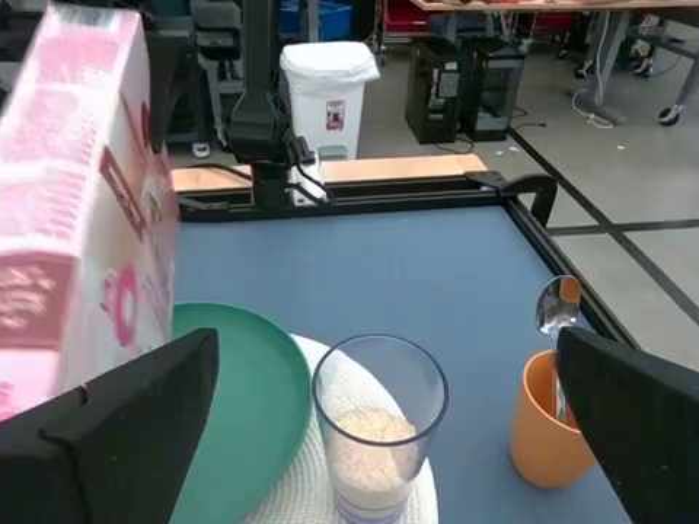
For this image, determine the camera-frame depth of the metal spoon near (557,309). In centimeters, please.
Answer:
35.6 centimeters
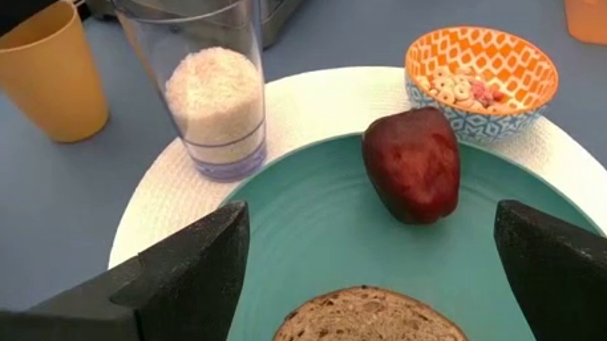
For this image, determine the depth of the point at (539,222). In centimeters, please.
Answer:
8.7 centimeters
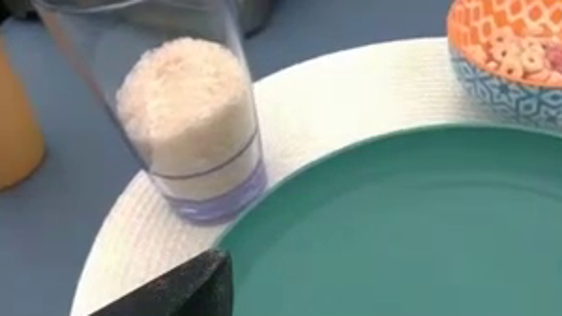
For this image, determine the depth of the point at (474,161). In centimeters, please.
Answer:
31.2 centimeters
